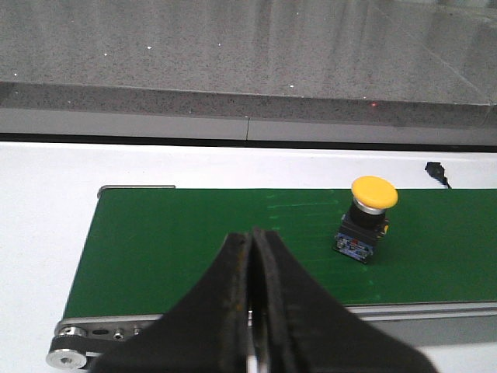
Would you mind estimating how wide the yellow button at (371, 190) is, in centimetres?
Around 3.7 centimetres across.
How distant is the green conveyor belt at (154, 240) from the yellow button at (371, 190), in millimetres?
I get 201 millimetres.
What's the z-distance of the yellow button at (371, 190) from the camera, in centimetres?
About 32.3 centimetres from the camera.
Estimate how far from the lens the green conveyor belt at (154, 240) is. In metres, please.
The camera is 0.357 metres from the green conveyor belt at (154, 240).
